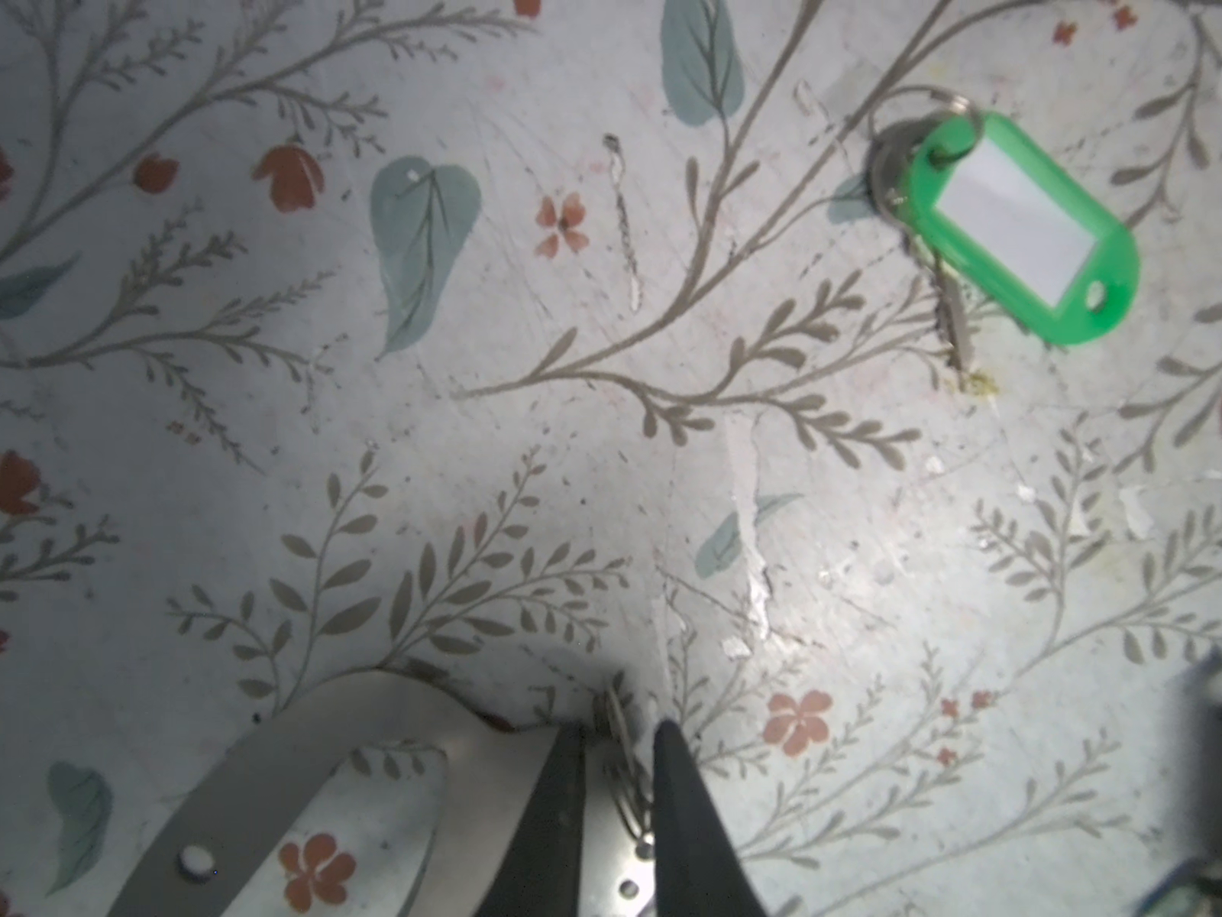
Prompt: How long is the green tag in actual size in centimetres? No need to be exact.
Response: 5 cm

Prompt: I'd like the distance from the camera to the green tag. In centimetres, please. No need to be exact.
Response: 9 cm

